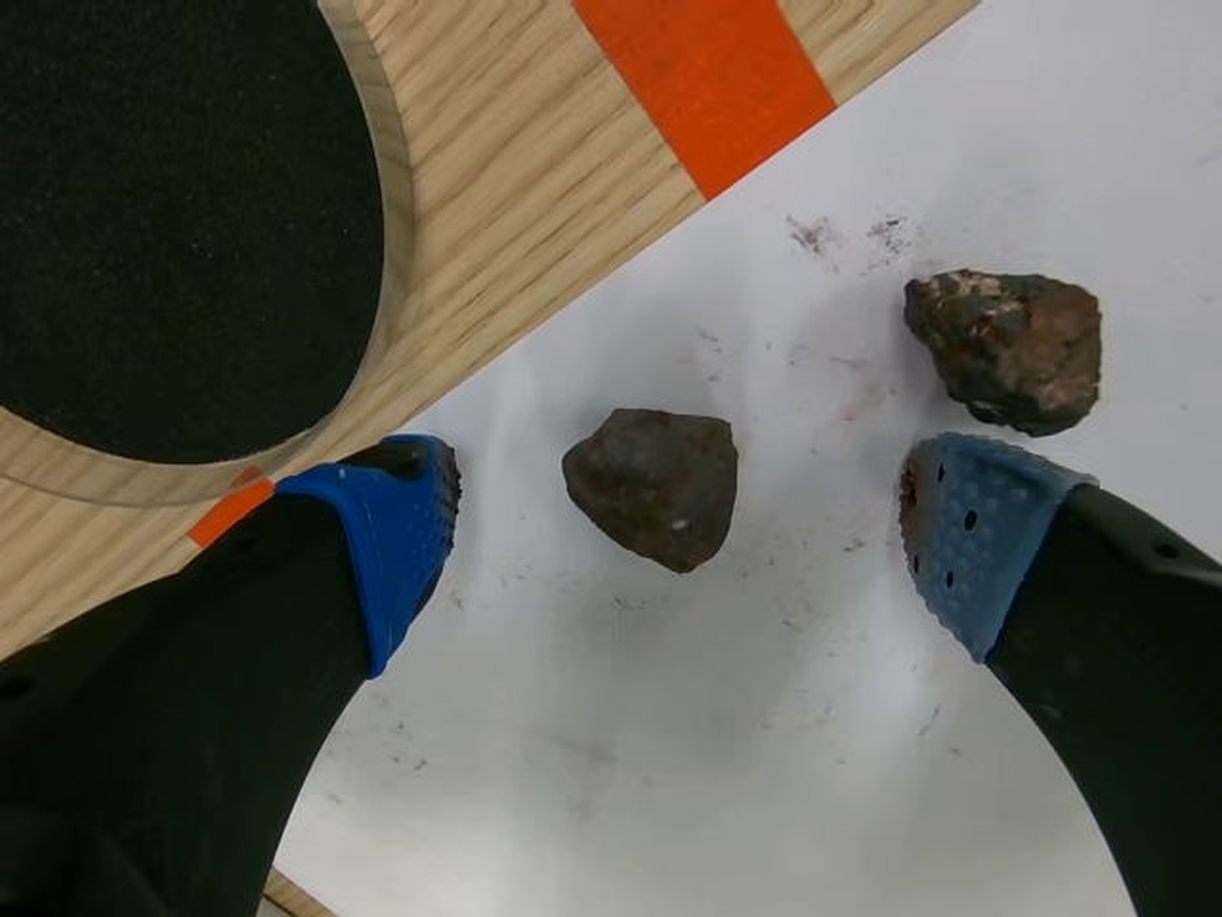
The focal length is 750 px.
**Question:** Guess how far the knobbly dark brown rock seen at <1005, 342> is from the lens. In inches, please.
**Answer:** 3.4 in

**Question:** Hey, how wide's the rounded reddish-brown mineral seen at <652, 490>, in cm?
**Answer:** 2.5 cm

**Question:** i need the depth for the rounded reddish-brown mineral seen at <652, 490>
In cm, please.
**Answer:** 9.9 cm

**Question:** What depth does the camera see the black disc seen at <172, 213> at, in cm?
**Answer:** 10.3 cm

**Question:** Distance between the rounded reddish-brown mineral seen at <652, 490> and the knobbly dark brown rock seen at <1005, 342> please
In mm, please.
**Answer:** 46 mm

